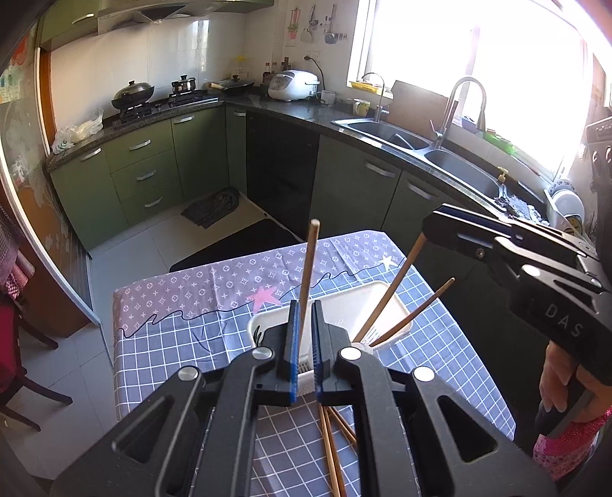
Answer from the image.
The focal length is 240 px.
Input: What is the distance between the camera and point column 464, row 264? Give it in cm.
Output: 69.9 cm
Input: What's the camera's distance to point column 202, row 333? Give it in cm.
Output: 32.4 cm
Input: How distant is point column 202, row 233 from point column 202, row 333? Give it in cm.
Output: 132.4 cm
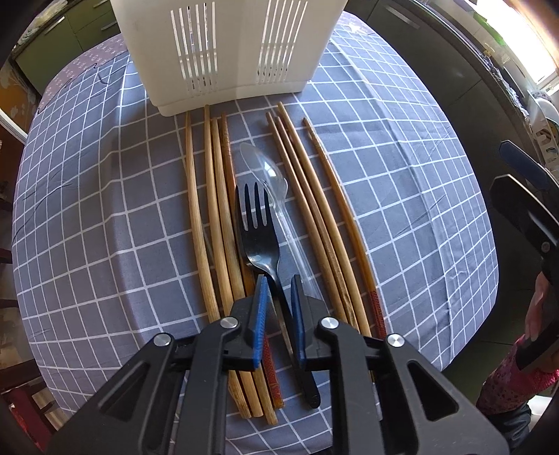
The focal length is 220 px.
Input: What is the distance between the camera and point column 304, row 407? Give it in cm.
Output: 13.2 cm
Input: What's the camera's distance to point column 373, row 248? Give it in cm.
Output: 16.6 cm
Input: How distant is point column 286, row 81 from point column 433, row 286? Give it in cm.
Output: 24.2 cm
